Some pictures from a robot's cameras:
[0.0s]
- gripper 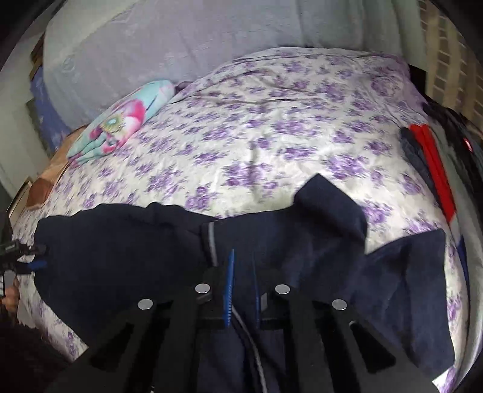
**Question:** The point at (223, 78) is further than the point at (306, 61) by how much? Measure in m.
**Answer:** 0.092

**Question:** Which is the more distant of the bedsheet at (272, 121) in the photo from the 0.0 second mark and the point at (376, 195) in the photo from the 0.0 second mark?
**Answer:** bedsheet at (272, 121) in the photo from the 0.0 second mark

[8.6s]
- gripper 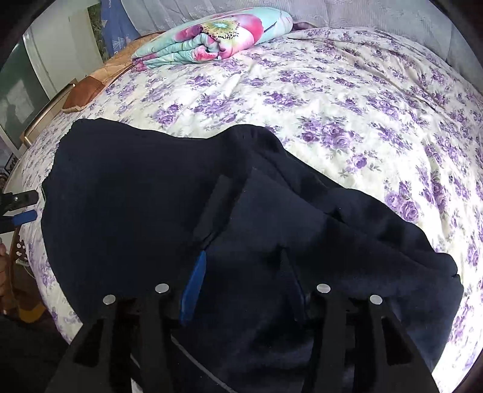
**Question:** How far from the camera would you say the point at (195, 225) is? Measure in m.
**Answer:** 0.127

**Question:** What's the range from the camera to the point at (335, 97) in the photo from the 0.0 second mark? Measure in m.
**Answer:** 0.426

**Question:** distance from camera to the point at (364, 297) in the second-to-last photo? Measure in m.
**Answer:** 0.117

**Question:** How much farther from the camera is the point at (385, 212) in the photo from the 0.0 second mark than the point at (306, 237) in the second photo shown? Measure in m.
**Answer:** 0.063

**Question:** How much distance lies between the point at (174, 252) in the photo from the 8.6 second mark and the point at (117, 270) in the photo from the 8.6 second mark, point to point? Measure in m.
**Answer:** 0.050

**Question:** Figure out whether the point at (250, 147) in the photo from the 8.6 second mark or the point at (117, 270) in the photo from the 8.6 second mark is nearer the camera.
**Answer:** point at (117, 270) in the photo from the 8.6 second mark

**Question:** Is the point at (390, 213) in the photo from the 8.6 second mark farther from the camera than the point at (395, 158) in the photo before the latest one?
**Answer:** No.

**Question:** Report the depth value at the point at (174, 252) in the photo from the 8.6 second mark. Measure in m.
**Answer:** 0.118

